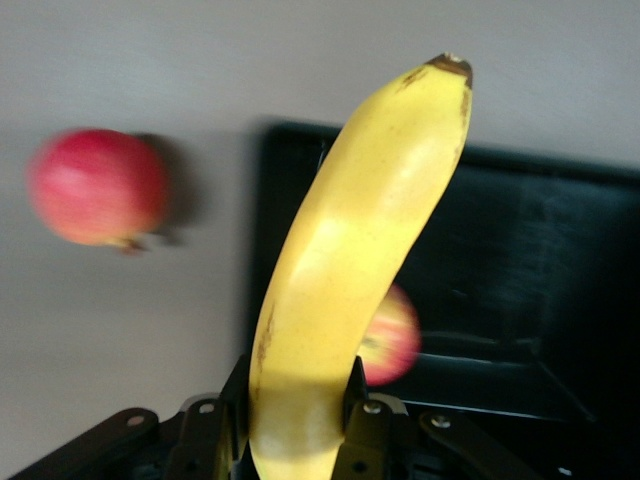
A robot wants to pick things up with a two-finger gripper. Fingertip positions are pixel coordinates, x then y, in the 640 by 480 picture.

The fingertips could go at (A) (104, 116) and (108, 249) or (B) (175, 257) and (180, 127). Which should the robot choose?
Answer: A

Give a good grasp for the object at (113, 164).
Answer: [[82, 122], [141, 251]]

